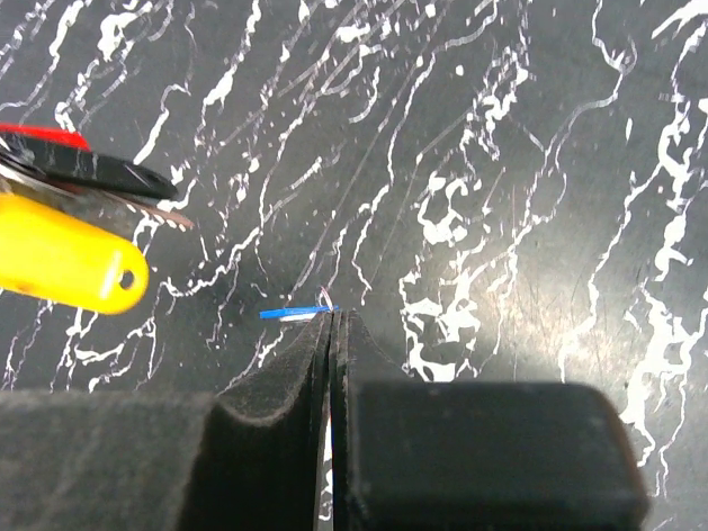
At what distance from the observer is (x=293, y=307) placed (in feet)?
0.91

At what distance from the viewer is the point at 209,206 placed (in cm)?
30.7

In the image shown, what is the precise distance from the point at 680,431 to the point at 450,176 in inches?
6.93

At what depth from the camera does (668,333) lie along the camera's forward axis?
0.720 feet

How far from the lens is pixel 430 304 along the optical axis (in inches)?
10.03

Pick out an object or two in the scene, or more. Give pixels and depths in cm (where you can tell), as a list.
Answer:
- yellow key [64,261]
- blue key [295,311]: 27.7 cm
- table [537,163]: 25.1 cm

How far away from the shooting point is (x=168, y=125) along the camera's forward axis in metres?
0.33

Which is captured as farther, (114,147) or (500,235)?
(114,147)

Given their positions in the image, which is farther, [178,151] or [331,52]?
[178,151]

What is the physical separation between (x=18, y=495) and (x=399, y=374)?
68 millimetres

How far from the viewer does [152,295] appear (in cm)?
30.8

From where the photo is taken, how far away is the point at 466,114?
0.27 m

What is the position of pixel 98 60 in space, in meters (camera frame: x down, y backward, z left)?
(-0.167, -0.360, 0.208)

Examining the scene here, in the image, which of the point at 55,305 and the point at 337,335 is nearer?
the point at 337,335

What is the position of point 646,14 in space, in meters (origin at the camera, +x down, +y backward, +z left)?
(-0.143, -0.248, -0.166)

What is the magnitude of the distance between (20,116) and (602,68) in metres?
0.44

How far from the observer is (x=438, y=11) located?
28.4 cm

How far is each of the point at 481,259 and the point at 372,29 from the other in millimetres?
171
